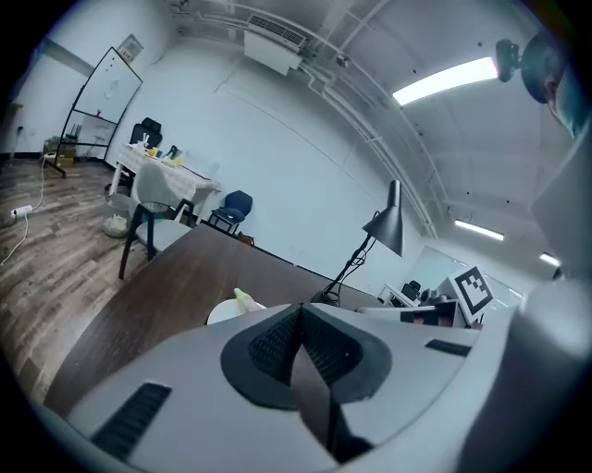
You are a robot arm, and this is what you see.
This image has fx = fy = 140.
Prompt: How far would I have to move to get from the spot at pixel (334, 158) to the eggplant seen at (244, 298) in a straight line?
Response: Just about 275.1 centimetres.

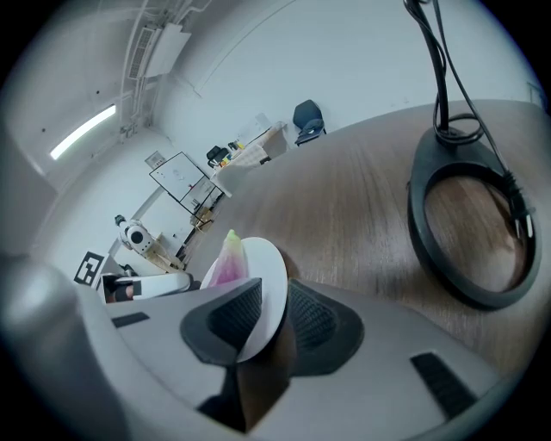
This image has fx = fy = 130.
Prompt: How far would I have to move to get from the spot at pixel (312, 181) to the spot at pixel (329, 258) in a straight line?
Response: Just about 13.8 centimetres.

